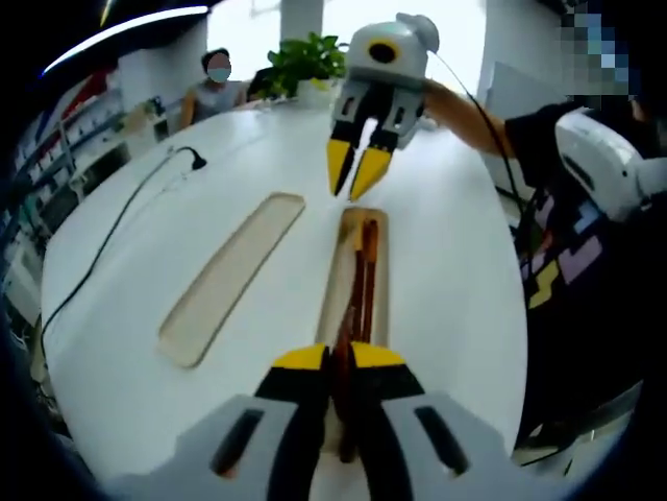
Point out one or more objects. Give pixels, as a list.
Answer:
- potted plant [304,57]
- black cable [112,234]
- thin brown chopstick [348,313]

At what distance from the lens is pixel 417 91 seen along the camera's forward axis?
16.2 cm

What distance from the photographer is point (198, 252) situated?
21.5 cm

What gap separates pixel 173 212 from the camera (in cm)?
26.8

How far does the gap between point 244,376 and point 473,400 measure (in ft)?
0.59

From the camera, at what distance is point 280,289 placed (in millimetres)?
189

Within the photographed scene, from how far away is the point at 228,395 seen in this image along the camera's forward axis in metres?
0.12

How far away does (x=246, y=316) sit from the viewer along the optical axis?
0.17 metres

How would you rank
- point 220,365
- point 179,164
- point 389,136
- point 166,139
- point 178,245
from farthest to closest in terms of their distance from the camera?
point 166,139 > point 179,164 > point 178,245 > point 389,136 > point 220,365

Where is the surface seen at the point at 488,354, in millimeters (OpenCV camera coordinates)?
(132, 94, 143)

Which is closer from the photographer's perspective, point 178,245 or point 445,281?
point 445,281

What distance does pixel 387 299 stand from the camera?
0.607ft

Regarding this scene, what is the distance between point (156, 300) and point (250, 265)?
117 mm

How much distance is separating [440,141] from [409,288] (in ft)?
1.80

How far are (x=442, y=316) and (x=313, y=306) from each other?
115 mm

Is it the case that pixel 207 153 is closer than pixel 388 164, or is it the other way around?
pixel 388 164

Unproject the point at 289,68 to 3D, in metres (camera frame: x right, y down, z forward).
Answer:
(-0.209, -0.749, 0.664)

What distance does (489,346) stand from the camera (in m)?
0.15
